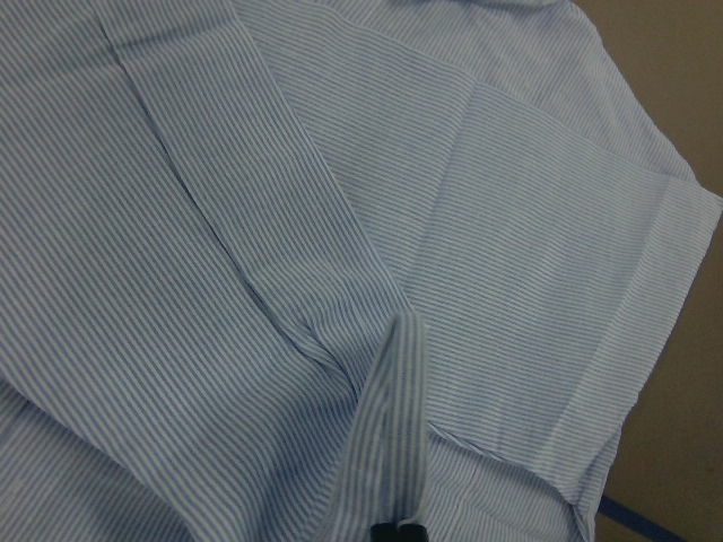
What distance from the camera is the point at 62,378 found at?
0.208m

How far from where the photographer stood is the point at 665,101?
345mm

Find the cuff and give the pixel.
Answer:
[395, 419]

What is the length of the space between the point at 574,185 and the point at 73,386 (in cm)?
27.9

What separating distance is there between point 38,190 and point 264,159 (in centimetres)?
9.3

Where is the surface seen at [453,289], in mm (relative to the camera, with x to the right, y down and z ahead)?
(48, 8, 274)

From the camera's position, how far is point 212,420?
22.6 centimetres

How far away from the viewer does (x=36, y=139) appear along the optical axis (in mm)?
212

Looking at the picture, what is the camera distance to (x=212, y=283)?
0.758ft

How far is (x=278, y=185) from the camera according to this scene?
0.812ft

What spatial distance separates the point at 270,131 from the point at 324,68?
0.045 metres

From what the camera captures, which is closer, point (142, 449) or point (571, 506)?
point (142, 449)

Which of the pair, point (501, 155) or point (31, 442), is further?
point (501, 155)

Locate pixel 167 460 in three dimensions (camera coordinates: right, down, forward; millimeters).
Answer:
(-81, 77, 218)

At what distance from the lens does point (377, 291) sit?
259 mm

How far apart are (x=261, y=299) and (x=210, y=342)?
0.094 ft

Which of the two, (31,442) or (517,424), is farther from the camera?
(517,424)

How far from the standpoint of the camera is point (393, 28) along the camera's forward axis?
0.912 ft
